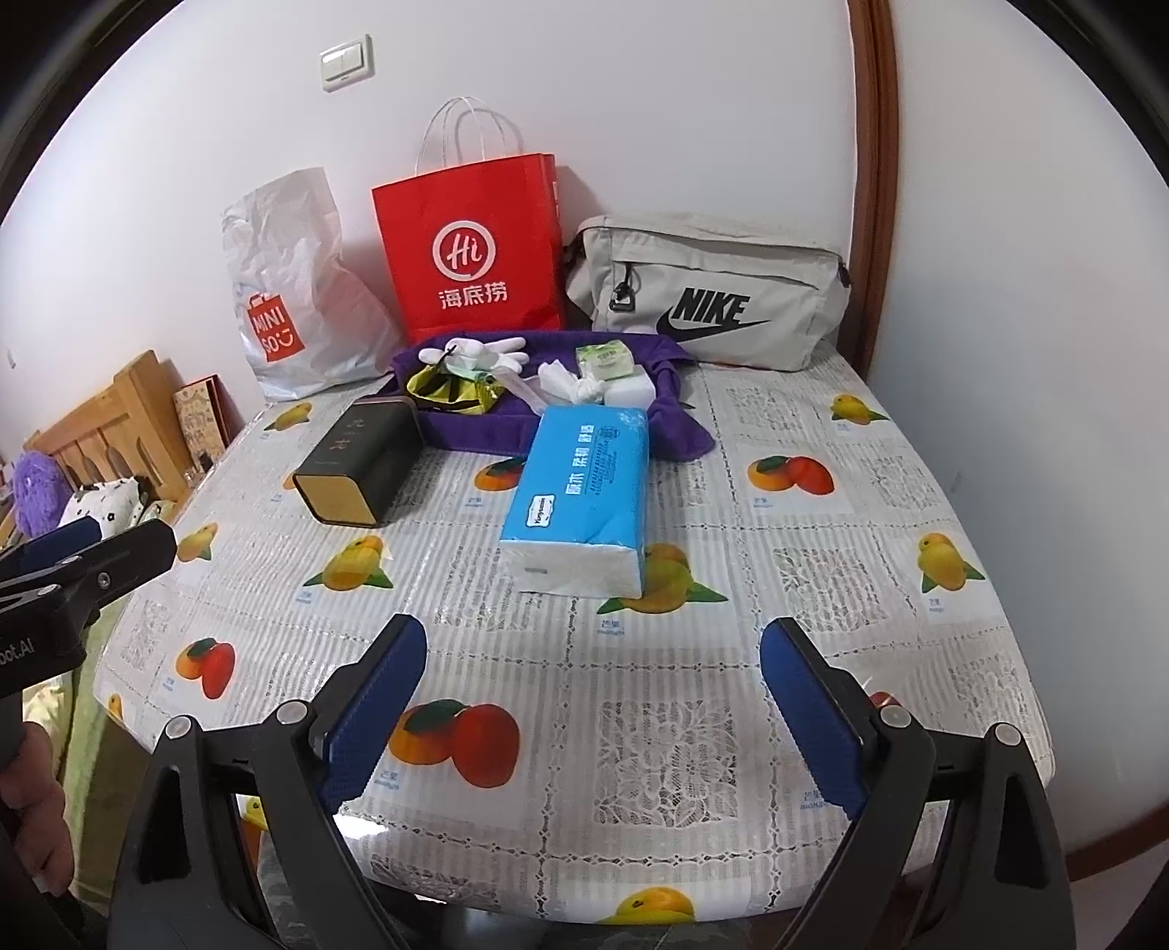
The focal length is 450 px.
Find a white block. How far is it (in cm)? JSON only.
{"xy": [631, 388], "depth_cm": 42.2}
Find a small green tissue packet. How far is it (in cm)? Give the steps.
Pixel: (602, 359)
Endpoints: (579, 367), (632, 355)
Size in the image = sqrt((632 - 579)^2 + (367 - 355)^2) = 54 px
Physical size ≈ 5.5 cm
Distance from the camera = focal length * physical size / size in the image = 450 * 5.5 / 54 = 45.8 cm
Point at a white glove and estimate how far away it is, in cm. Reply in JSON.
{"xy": [482, 351], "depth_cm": 49.6}
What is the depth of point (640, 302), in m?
0.515
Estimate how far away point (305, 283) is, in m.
0.436
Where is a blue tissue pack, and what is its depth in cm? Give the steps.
Pixel: (577, 496)
Endpoints: (514, 493), (645, 501)
Size in the image = sqrt((645 - 514)^2 + (501 - 493)^2) = 131 px
Physical size ≈ 8.9 cm
Distance from the camera = focal length * physical size / size in the image = 450 * 8.9 / 131 = 30.6 cm
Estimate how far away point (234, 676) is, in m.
0.249
